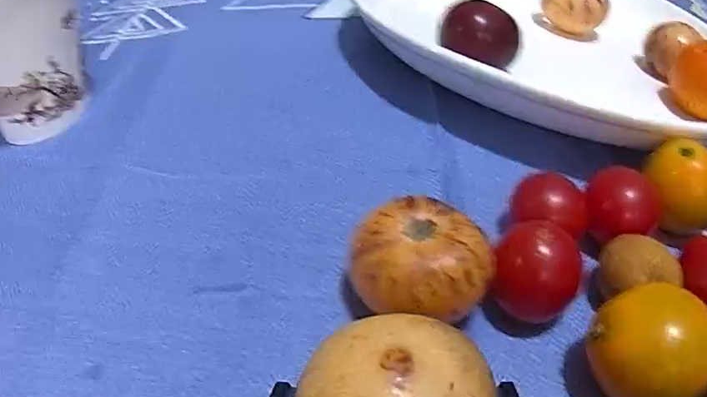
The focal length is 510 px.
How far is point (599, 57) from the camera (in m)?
0.278
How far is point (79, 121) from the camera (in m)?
0.208
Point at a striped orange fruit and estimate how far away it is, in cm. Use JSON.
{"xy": [422, 255], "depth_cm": 13.2}
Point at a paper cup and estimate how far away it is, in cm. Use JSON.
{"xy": [22, 43], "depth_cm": 16.0}
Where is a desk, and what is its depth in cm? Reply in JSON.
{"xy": [67, 305], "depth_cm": 14.1}
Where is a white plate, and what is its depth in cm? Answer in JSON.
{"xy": [401, 6], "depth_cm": 27.7}
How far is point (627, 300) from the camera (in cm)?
12.5
